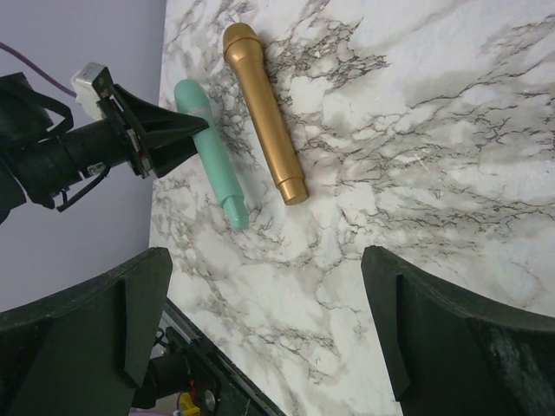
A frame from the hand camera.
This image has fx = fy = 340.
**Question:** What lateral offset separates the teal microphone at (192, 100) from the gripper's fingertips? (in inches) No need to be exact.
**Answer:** Left 4 inches

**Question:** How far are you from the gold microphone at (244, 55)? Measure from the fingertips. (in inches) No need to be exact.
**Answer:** 12 inches

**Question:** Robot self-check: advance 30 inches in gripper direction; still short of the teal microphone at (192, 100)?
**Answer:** Nope

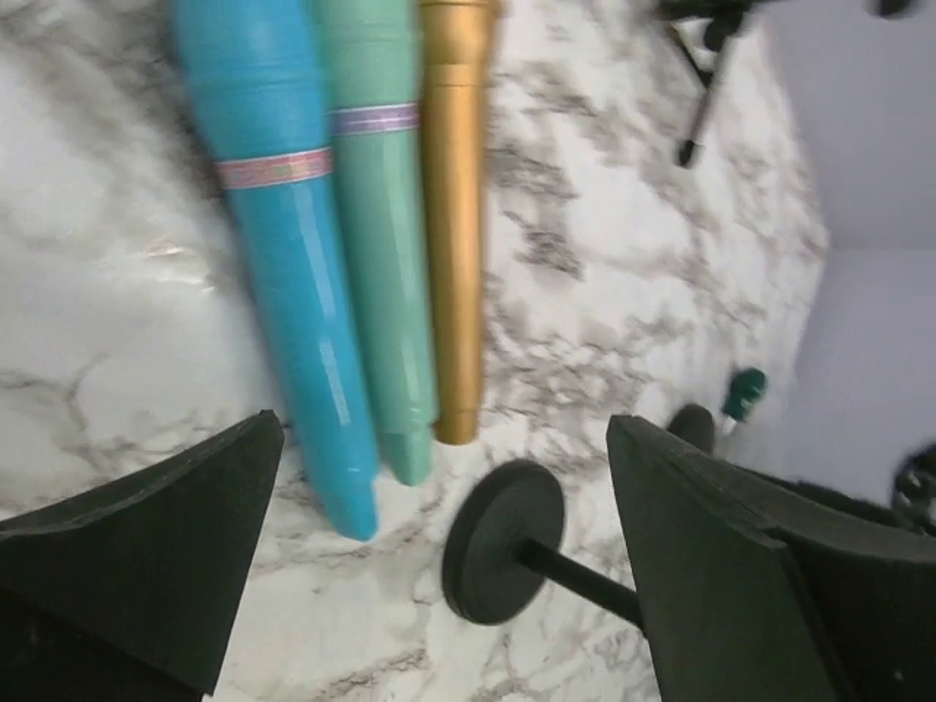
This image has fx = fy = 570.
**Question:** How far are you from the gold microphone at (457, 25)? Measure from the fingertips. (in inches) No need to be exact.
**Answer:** 7 inches

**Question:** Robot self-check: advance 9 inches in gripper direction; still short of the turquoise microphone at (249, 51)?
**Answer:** Nope

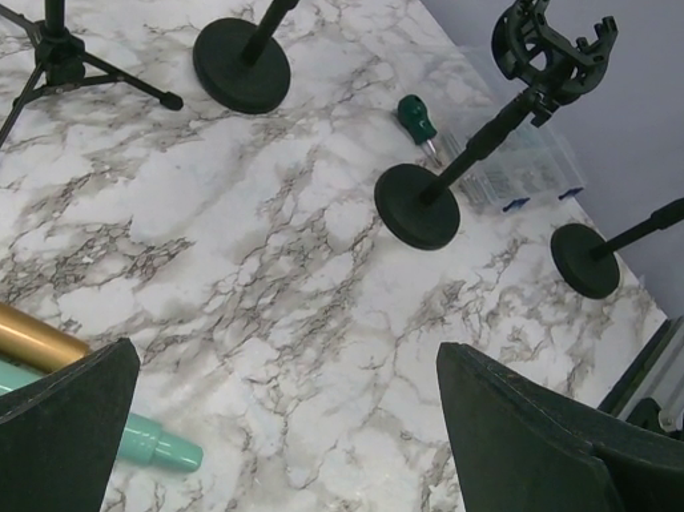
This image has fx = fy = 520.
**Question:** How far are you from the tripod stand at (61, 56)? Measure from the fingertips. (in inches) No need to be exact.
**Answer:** 16 inches

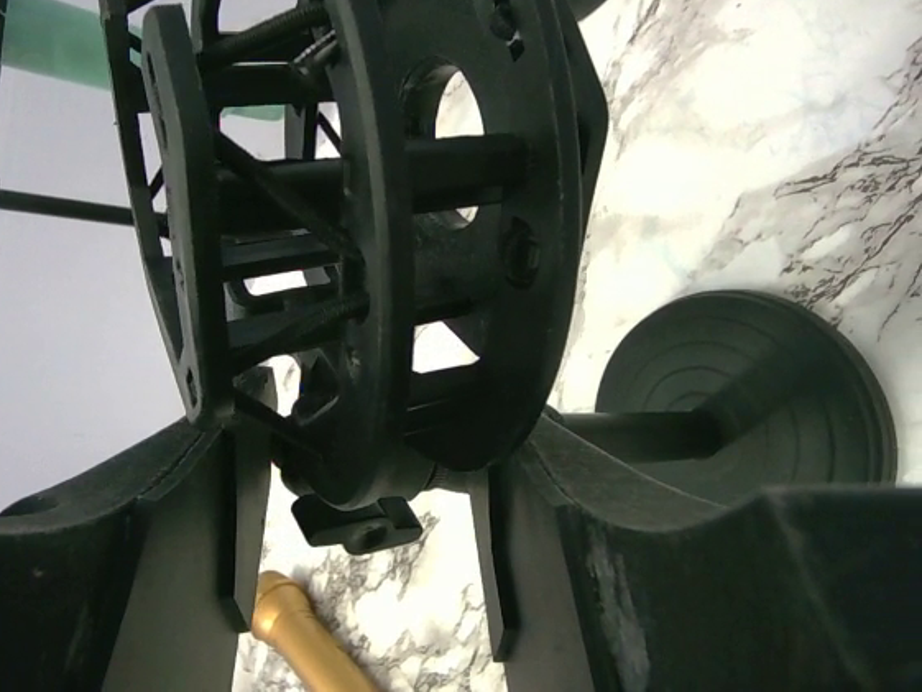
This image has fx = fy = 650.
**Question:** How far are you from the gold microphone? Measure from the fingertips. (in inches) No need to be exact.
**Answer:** 15 inches

